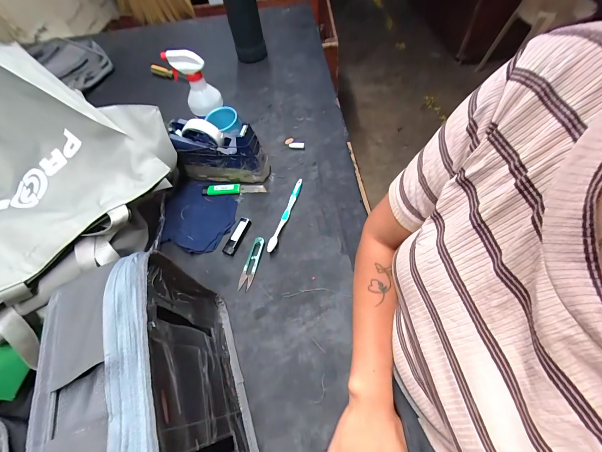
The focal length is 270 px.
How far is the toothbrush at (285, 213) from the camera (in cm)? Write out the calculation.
Opposite edges: (302, 180), (268, 253)
Real size parallel to the image plane ≈ 15.8 cm
Apparent size = √((302 − 268)² + (253 − 180)²) = 81 px
Distance = focal length × real size / apparent size = 270 × 15.8 / 81 = 52.7 cm
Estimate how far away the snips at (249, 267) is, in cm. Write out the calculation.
Opposite edges: (257, 237), (238, 291)
Real size parallel to the image plane ≈ 10.3 cm
Apparent size = √((257 − 238)² + (291 − 237)²) = 57 px
Distance = focal length × real size / apparent size = 270 × 10.3 / 57 = 48.8 cm
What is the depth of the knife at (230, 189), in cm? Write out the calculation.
Opposite edges: (202, 191), (265, 187)
Real size parallel to the image plane ≈ 13.6 cm
Apparent size = √((265 − 202)² + (191 − 187)²) = 63 px
Distance = focal length × real size / apparent size = 270 × 13.6 / 63 = 58.3 cm
